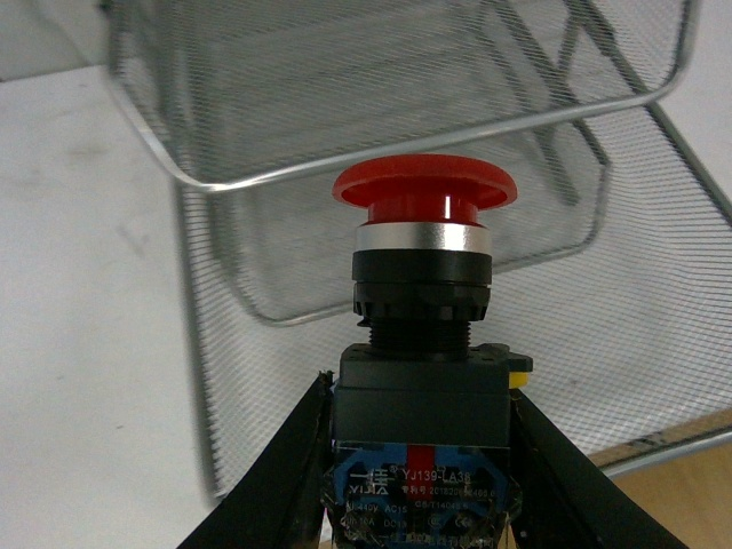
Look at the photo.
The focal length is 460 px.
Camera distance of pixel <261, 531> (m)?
0.061 meters
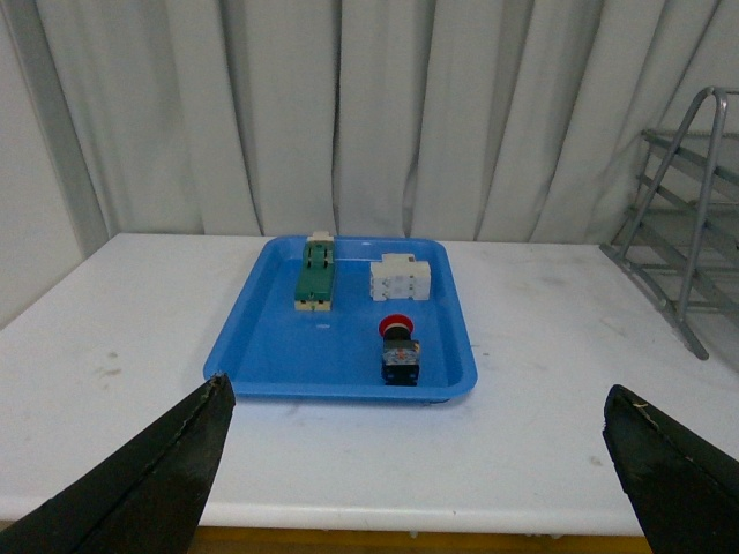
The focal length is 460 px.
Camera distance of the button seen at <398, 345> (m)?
0.466 meters
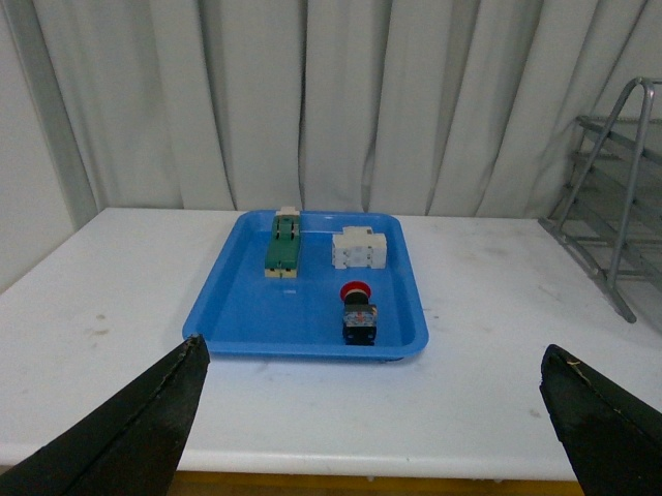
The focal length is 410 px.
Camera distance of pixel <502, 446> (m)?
0.363 meters
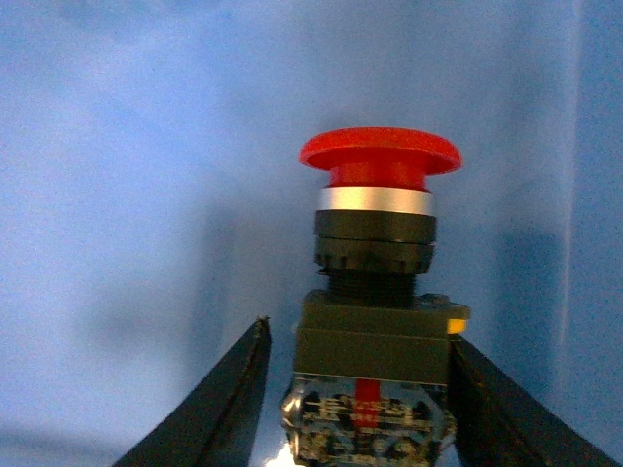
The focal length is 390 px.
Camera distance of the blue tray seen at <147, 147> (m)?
0.125 meters
